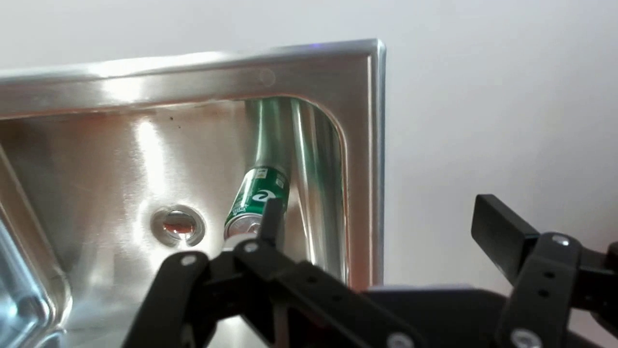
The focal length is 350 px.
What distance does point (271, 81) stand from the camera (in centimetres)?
25.6

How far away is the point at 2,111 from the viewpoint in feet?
0.863

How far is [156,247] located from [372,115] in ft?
1.097

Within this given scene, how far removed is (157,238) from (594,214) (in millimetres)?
462

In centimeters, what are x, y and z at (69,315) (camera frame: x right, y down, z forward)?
(-33.0, 19.1, 48.3)

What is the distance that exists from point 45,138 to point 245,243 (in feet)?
1.235

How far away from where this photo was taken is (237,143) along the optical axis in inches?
15.00

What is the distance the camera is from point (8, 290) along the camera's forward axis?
444 millimetres

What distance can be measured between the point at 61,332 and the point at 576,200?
24.17 inches

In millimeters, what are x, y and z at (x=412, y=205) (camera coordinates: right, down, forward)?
(87, 26, 306)

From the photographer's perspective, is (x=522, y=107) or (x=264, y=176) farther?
(x=264, y=176)

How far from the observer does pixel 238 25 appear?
0.247 m

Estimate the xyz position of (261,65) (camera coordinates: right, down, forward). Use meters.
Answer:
(-0.035, -0.078, 0.251)

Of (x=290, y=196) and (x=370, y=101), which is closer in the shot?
(x=370, y=101)

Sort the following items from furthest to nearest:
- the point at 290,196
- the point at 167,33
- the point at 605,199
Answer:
the point at 290,196 > the point at 605,199 > the point at 167,33

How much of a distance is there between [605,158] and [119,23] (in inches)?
15.19

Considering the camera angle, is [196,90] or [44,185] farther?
[44,185]

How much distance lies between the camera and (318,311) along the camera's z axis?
0.268 ft

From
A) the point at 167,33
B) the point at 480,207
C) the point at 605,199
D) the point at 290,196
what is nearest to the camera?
the point at 480,207

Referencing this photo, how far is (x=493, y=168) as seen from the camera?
29.0 centimetres

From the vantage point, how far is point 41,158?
0.392 meters

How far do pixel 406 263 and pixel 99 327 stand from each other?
16.41 inches

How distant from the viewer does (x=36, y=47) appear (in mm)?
255
